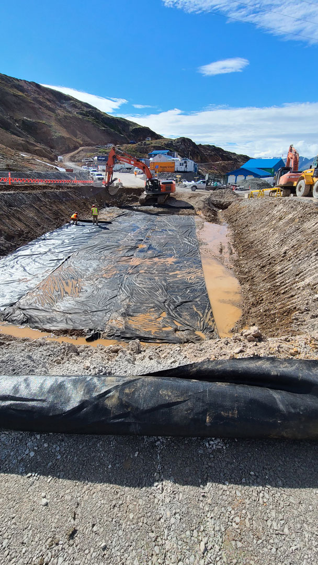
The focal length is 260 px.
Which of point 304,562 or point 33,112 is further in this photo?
point 33,112

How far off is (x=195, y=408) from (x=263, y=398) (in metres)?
0.77

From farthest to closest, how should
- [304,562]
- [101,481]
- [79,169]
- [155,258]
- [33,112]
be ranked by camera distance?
[33,112]
[79,169]
[155,258]
[101,481]
[304,562]

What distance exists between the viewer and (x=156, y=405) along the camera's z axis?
9.68ft

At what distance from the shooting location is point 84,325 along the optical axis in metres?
6.88

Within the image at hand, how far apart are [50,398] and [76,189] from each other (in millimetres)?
21044

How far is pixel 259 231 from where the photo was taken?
44.9 feet

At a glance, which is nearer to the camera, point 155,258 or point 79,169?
point 155,258

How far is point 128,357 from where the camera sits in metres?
4.67

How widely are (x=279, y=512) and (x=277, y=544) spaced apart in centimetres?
25

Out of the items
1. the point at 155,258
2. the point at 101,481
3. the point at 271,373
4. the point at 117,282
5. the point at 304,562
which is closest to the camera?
the point at 304,562

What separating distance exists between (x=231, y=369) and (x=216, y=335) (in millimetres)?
3377

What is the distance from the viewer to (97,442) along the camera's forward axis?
3.00 meters

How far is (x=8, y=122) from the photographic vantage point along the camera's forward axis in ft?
149

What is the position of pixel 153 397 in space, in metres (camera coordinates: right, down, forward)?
(-0.06, 1.32, 3.01)

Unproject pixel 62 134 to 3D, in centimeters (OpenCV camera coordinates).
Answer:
(-2293, -3523, 6216)

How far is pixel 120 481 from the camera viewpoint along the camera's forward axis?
2.70 meters

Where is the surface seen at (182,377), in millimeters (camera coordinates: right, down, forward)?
(313, 1249, 3441)

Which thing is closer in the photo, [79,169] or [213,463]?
[213,463]

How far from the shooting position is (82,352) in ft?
17.1

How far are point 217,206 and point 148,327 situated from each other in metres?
21.8

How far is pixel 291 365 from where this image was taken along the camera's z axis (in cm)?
334

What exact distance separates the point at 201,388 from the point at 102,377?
4.14 ft
